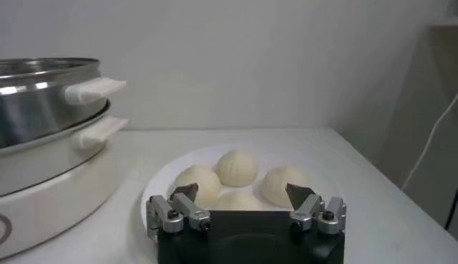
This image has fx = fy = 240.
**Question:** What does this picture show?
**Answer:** The picture shows a gripper positioned in front of a plate of round buns, with a stack of steamer-like cookware to the left.

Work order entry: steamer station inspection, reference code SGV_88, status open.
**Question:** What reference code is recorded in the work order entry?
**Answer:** SGV_88

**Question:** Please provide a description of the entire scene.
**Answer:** Several pale, round buns rest on a plate upon a light-coloured surface, with a plain wall behind them. Stacked cookware with side handles stands on the left, and a thin cable hangs on the right. A dark gripper with metallic jaw parts extends into view from the bottom edge.

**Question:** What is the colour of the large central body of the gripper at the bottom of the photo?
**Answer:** Black.

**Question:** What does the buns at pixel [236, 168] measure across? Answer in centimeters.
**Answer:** 7.5

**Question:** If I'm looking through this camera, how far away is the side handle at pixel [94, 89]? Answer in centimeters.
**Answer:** 28.9

